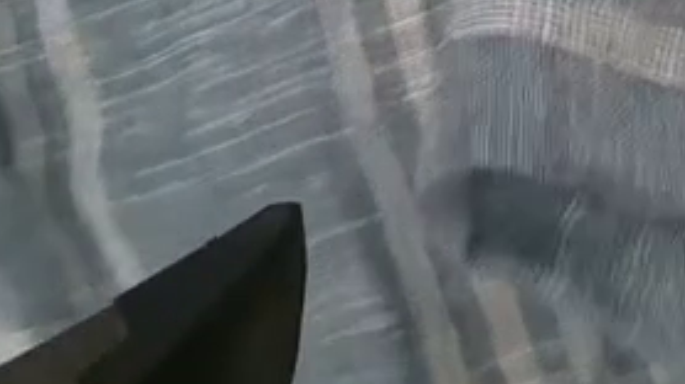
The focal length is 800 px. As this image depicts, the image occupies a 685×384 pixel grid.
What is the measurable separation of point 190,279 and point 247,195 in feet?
0.38

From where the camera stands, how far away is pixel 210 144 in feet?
0.65

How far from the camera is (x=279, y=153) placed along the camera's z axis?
0.643 feet

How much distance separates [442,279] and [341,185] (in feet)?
0.11

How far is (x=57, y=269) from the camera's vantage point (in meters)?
0.21

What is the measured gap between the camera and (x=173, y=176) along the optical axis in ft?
0.66

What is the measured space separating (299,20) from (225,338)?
124 millimetres

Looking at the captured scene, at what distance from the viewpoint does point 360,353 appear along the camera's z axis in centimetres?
19.7

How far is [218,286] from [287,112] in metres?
0.12

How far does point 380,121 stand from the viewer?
0.19m

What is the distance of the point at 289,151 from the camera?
7.70 inches

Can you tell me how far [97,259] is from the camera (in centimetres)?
20.8

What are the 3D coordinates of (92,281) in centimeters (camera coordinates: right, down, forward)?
(-6.1, 2.2, 20.8)

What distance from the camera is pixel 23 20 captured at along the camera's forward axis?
0.678 feet

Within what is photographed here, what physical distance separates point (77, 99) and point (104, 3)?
0.03 meters

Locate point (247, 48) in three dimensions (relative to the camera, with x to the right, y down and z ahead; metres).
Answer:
(-0.023, -0.035, 0.194)

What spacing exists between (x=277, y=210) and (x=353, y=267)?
0.09 m

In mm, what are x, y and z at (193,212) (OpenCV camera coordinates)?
(-36, 5, 203)
